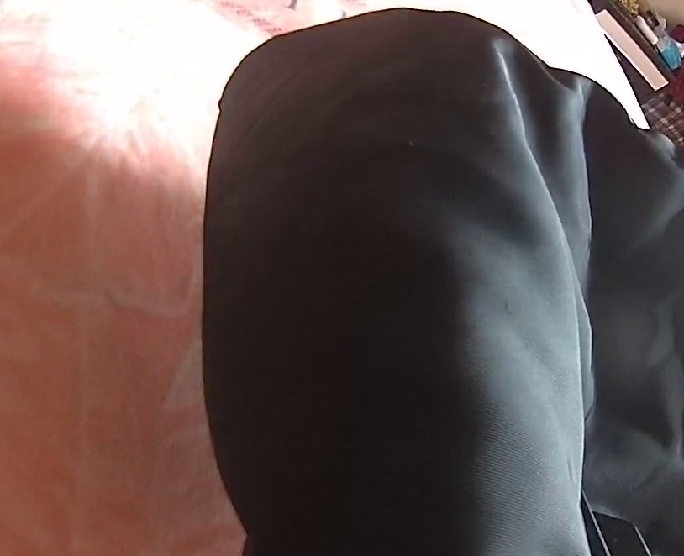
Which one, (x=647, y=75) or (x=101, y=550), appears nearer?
(x=101, y=550)

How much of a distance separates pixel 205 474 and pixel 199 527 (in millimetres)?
19

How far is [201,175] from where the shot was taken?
23.3 centimetres

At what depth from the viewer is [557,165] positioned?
112mm

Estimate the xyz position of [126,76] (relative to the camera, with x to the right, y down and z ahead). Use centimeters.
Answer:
(-11.1, -10.0, 22.8)

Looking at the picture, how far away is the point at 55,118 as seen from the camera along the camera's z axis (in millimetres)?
198

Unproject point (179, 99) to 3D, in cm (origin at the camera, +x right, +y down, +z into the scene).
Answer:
(-8.5, -9.0, 24.3)

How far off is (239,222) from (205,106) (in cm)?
17.6

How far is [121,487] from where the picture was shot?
6.08 inches

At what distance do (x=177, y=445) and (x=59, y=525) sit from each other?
2.13 inches

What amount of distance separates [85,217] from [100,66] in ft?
0.28

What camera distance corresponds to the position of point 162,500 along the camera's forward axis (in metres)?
0.16

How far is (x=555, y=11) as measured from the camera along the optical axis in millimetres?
769

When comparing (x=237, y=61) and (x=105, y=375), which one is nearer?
(x=105, y=375)

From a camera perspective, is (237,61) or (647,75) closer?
(237,61)

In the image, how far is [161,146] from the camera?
227 millimetres

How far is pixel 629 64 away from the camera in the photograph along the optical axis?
153.5 cm
